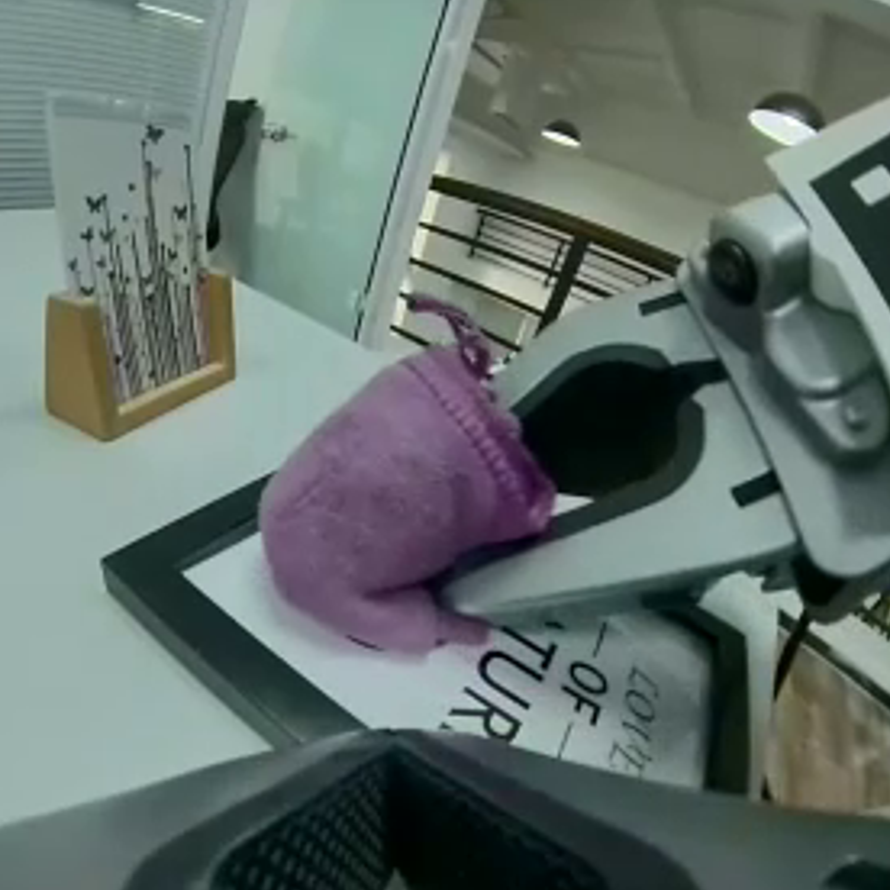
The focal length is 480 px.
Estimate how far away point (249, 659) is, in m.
0.12
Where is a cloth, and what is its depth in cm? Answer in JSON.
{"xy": [424, 472], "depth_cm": 11.6}
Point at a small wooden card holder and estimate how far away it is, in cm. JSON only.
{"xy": [79, 362], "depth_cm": 18.4}
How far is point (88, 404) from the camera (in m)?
0.19
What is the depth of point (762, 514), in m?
0.10
